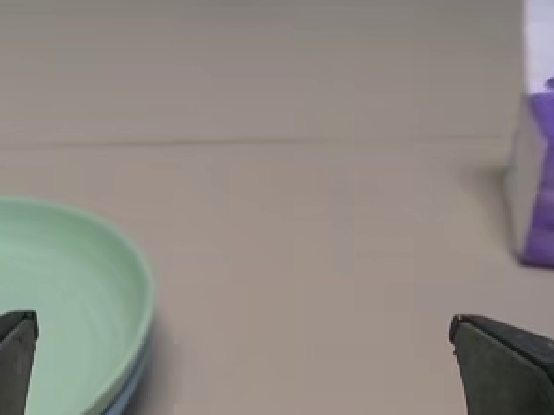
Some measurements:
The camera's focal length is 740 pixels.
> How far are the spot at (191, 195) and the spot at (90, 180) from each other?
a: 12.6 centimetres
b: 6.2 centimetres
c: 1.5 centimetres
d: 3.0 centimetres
b
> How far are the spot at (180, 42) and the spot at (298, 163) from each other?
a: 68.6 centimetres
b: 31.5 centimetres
b
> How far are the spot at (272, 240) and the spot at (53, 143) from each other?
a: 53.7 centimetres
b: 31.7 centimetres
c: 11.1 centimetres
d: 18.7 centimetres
d
